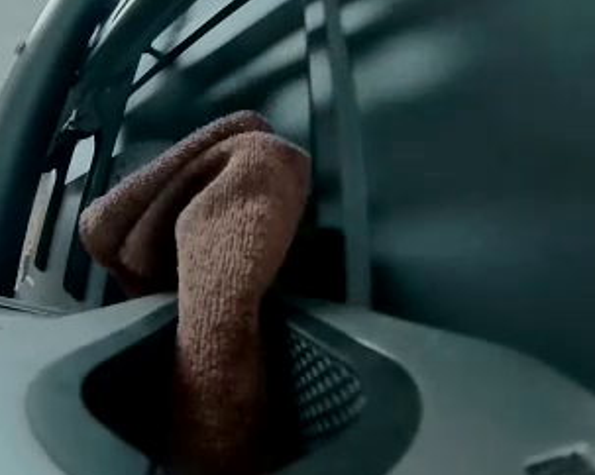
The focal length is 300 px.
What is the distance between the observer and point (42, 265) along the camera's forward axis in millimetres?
316

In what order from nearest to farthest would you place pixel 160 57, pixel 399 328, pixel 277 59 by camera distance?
pixel 399 328, pixel 277 59, pixel 160 57

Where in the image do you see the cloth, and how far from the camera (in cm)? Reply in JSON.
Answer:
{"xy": [216, 228], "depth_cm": 8.8}

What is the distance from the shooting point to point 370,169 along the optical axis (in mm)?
117

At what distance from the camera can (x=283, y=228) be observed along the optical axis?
98mm

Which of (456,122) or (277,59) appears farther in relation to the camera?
(277,59)

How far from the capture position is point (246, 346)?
3.46 inches

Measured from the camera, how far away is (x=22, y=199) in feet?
0.46

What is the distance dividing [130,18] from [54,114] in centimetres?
10.1

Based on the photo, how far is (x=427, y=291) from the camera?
101 mm

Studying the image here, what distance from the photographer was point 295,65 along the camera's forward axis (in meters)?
0.15

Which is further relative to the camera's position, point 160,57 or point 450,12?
point 160,57

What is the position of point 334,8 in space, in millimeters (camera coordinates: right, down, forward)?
(27, -123, 132)

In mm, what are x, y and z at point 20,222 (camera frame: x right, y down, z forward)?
(-172, 4, 141)

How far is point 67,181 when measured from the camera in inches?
13.12

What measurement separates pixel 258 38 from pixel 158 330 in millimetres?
189

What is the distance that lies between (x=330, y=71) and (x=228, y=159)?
76mm

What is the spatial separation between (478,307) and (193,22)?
326 millimetres
